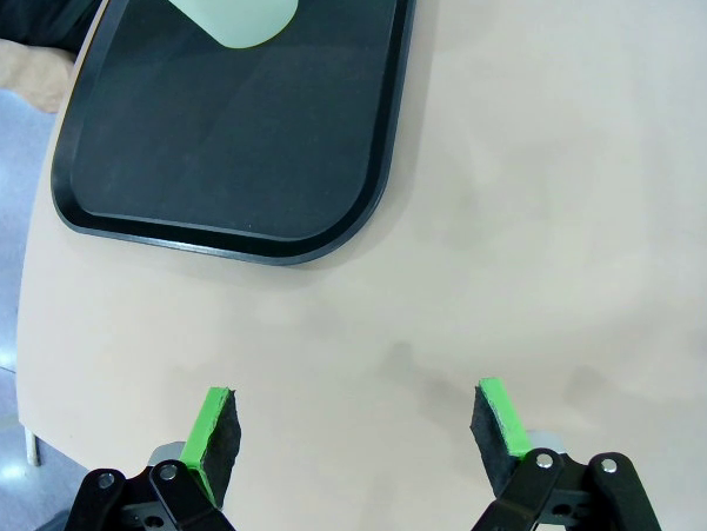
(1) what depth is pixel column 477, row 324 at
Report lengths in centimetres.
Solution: around 21.5 centimetres
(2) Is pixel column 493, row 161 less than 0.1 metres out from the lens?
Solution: no
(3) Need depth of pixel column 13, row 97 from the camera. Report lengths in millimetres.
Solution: around 1489 millimetres
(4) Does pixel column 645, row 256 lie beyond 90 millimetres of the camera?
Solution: yes
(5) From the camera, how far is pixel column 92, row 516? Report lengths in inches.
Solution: around 2.8 inches
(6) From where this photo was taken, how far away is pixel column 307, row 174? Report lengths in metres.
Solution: around 0.237 metres
